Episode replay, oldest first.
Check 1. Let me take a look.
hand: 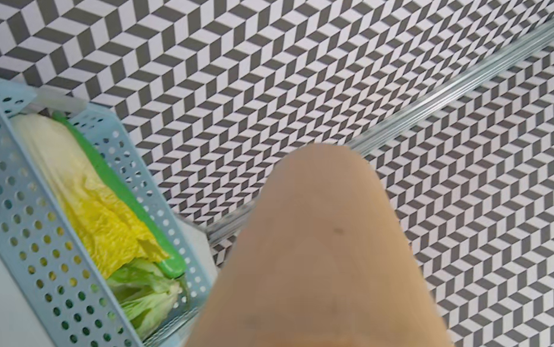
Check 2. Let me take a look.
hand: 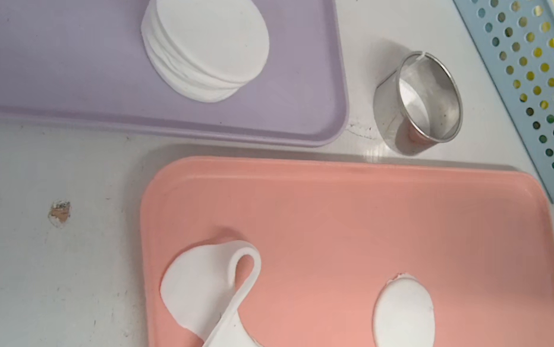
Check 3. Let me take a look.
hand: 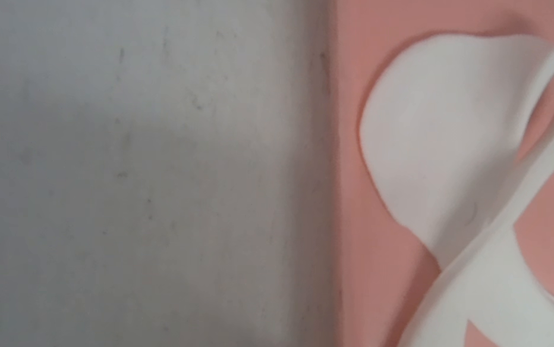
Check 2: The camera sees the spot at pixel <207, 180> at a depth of 10.4 inches.
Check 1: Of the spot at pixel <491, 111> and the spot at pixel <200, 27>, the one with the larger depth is the spot at pixel <491, 111>.
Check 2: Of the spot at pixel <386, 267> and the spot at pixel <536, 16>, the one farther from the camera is the spot at pixel <536, 16>.
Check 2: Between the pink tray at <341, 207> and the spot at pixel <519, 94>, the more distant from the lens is the spot at pixel <519, 94>.
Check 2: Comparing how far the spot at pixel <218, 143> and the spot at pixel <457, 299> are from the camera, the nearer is the spot at pixel <218, 143>.
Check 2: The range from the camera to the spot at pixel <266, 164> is 11.0 inches.
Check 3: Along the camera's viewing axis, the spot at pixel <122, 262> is 3.4 inches out.
